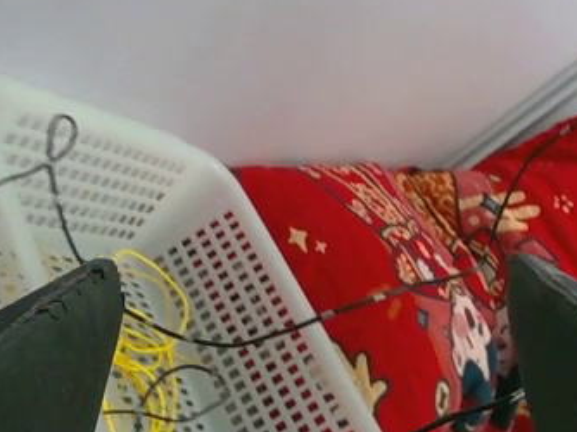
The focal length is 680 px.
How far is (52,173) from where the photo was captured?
451 mm

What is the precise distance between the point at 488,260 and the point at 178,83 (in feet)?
1.43

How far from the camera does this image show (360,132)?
2.415 feet

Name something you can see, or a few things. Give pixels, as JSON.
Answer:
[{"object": "black cable", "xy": [382, 296]}]

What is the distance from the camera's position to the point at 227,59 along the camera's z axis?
0.51 m

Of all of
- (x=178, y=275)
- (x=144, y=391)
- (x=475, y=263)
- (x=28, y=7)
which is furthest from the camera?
(x=475, y=263)

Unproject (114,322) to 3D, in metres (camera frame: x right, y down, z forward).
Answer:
(-0.037, 0.023, 0.147)

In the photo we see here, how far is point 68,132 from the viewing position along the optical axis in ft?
1.44

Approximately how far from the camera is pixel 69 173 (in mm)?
464

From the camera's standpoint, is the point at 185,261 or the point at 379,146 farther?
the point at 379,146

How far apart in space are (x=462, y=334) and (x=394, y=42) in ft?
0.94

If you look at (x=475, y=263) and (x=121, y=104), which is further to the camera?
(x=475, y=263)

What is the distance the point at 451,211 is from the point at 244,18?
16.25 inches

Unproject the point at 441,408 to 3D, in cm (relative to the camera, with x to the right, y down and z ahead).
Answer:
(13.4, 16.8, 59.3)

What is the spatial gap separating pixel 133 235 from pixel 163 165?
72 mm

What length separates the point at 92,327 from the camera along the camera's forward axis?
0.437ft

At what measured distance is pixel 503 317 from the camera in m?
0.77

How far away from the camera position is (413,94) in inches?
28.55
